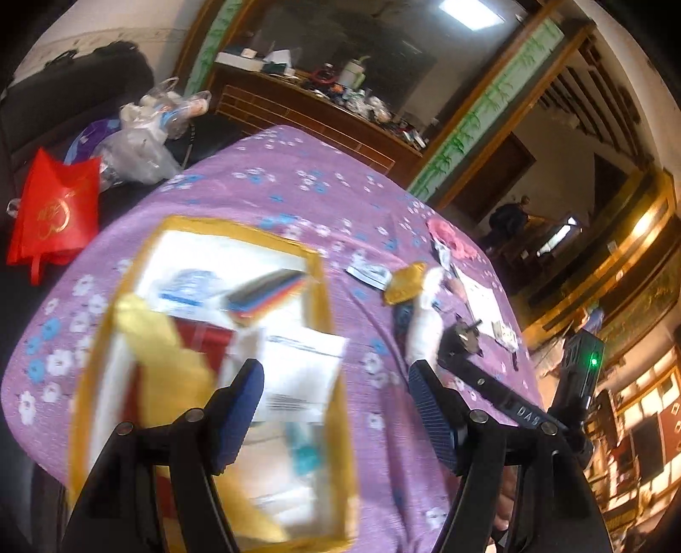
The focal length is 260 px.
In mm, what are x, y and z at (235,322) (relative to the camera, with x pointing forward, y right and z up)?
(227, -93, -27)

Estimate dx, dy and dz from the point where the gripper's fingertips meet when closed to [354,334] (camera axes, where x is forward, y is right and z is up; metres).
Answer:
(0.186, 0.022, -0.015)

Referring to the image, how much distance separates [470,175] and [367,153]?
1.977 feet

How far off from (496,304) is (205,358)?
0.724 metres

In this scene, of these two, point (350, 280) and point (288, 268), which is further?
point (350, 280)

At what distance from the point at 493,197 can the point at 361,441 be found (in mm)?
4799

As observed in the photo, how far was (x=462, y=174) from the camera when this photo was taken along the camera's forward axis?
4.096ft

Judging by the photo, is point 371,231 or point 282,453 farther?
point 371,231

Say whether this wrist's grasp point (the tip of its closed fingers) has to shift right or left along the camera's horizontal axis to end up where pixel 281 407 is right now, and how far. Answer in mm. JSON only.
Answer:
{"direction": "left", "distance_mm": 41}

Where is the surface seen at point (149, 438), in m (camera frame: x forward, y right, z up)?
(0.059, -0.061, -0.048)

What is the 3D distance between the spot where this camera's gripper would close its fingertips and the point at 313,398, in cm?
8.1

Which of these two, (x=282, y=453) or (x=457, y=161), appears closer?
(x=282, y=453)

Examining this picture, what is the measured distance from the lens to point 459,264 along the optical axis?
2.151 feet

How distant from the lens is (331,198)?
51.1 cm

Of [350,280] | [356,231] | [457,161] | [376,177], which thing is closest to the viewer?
[350,280]

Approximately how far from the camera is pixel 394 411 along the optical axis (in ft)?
0.890

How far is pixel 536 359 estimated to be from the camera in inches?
83.09

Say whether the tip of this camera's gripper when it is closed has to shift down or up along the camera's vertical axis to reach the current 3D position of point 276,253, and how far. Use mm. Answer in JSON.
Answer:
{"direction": "up", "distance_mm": 81}

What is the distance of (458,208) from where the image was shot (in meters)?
4.053

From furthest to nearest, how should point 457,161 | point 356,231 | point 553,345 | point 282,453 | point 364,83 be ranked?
1. point 553,345
2. point 457,161
3. point 364,83
4. point 356,231
5. point 282,453

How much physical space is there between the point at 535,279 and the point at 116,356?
10.094 ft

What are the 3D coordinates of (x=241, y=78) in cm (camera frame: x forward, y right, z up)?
(91.5, -47.8, 107.6)

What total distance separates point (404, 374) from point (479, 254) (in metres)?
0.749

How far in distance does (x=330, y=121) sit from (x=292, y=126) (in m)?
0.186

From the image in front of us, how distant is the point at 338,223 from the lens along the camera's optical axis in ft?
1.511

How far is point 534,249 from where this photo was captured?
2.859 metres

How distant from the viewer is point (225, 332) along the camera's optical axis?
8.49 inches
